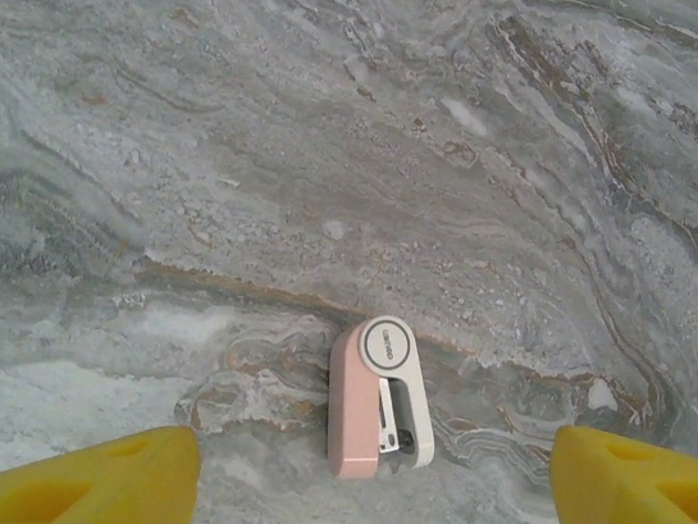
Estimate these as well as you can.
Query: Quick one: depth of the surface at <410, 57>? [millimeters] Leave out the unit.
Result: 294
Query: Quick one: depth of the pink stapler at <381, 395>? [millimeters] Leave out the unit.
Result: 209
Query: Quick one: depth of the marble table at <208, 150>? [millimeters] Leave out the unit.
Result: 236
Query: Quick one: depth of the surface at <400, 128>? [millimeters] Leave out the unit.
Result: 278
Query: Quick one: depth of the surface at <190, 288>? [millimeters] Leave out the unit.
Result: 217
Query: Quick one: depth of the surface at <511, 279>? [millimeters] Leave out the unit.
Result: 278
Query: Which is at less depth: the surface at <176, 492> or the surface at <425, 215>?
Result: surface at <176, 492>
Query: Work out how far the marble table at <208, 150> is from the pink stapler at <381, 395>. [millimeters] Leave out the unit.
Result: 136
